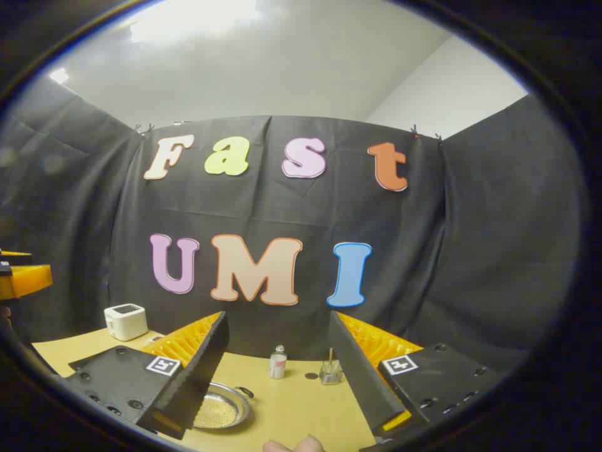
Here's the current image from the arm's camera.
Does the camera see the point at <352, 209> at a greater distance than the bottle @ <278, 363>? Yes or no? -> Yes.
How far away from the viewer does the point at <142, 249> sit, in meters? -> 0.744 metres.
Estimate the distance from the camera to the white appliance @ <126, 320>. [meters] -> 0.518 metres.
How far back from the lens is the point at <352, 300>, in meters? -> 0.777 metres.
Between the bottle @ <278, 363> and the white appliance @ <126, 320>, what's the distance, in meters? -> 0.680 metres.
the depth at the point at <259, 132>, in meters? -> 0.874 metres.
Judging from the image, how far is the point at <259, 132> from the point at <142, 249>, in meters? -> 0.876 metres.
Along the viewing direction, how far away is the point at <207, 164>, in meters? -> 0.823 metres.
